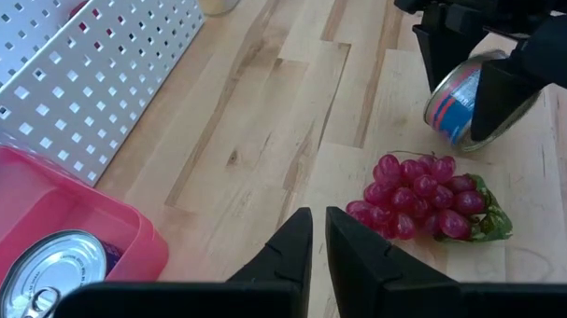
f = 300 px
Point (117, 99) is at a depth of 12.7 inches.
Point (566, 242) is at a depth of 9.4 inches.
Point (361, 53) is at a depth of 14.9 inches.
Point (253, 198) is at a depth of 11.5 inches.
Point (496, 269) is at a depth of 9.2 inches.
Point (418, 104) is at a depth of 12.9 inches.
